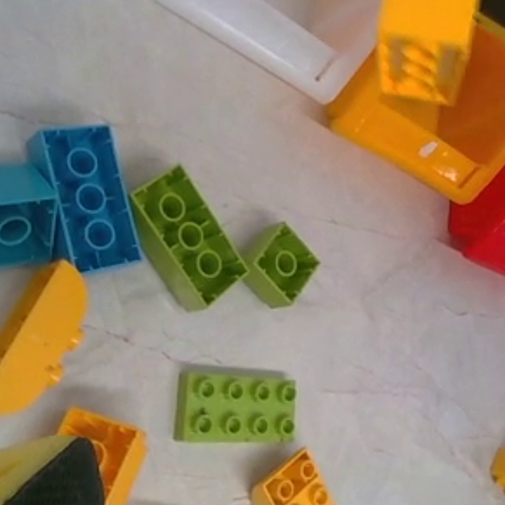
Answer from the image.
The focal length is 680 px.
**Question:** If a tool sweeps the green square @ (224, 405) leftward in the camera image, does the green square get closer to the blue brick @ (78, 160)?
**Answer:** yes

**Question:** In a photo editor, should I drag the green square left or right to bring it horizontally closer to the blue brick @ (78, 160)?
**Answer:** left

**Question:** Suppose the picture is shown in a mirror. Does the blue lego @ (4, 203) then appear on the left?
**Answer:** no

